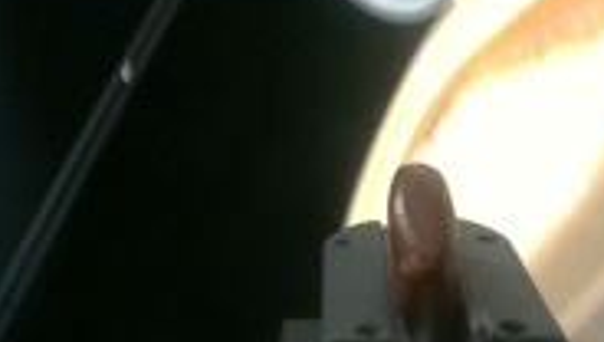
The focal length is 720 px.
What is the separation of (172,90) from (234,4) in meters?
0.23

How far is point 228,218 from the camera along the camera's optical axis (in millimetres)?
1327

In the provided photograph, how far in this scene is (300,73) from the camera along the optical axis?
1.46 m

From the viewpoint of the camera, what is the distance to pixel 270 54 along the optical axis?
144.9 cm

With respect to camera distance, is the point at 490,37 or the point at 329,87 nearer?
the point at 490,37

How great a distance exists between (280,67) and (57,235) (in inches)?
21.18

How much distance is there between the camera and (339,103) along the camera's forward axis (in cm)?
148.2

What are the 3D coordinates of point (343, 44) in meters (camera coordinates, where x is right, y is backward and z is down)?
(0.088, -1.515, -0.260)

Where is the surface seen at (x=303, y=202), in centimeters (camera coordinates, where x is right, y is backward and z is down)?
(0.5, -139.5, 6.2)

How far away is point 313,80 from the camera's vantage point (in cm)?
147.0

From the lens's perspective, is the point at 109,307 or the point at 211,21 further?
the point at 211,21

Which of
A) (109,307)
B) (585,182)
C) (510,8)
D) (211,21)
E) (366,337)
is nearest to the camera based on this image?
(366,337)

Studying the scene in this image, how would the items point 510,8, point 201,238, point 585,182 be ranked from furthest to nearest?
point 201,238, point 510,8, point 585,182

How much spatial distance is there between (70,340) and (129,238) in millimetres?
196

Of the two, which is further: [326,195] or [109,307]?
[326,195]

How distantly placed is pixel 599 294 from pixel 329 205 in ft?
4.11

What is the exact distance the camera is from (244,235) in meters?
1.33

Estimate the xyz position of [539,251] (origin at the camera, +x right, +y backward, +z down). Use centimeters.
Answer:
(5.6, -16.4, 1.9)

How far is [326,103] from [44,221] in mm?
589

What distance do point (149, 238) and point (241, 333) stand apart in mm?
235

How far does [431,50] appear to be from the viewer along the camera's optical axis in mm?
319

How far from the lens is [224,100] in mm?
1387

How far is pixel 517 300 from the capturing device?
0.08 metres
